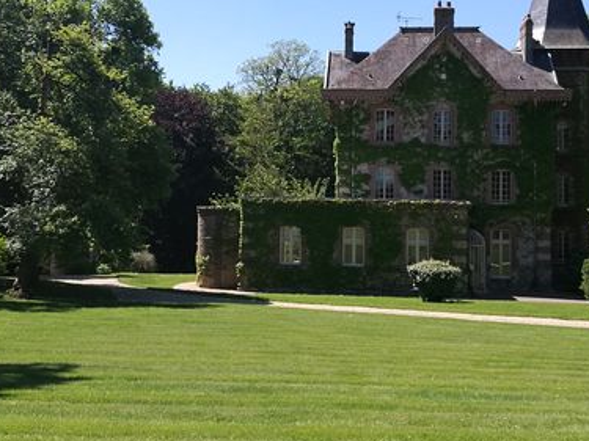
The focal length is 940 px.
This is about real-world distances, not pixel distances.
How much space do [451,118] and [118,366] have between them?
29856 millimetres

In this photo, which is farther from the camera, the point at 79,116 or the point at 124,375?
the point at 79,116

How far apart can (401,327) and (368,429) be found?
40.0ft

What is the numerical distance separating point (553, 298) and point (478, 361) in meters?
22.4

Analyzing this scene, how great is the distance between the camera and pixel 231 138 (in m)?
60.2

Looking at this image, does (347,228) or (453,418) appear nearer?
(453,418)

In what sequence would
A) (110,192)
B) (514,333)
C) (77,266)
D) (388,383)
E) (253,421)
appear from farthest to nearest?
1. (77,266)
2. (110,192)
3. (514,333)
4. (388,383)
5. (253,421)

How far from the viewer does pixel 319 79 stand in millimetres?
72736

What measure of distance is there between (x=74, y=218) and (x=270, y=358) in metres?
16.8

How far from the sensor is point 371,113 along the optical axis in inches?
1627

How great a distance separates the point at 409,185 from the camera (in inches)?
1628

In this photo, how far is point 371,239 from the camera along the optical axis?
3805 centimetres

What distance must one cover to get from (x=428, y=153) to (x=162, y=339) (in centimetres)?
2590

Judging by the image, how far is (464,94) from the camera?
40.8 m

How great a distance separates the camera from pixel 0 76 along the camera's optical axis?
36385 millimetres

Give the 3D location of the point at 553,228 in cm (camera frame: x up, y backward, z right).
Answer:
(-34, -4500, 1234)

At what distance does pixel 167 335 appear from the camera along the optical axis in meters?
18.0

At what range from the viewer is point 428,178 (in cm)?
4125

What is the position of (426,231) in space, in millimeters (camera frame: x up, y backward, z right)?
(-410, -37829, 5285)

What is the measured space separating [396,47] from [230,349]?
3000cm

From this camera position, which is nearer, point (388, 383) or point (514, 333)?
point (388, 383)

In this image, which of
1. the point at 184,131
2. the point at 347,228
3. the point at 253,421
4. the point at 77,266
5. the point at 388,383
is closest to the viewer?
the point at 253,421

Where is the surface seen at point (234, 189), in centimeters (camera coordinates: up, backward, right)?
(199, -5853, -373)
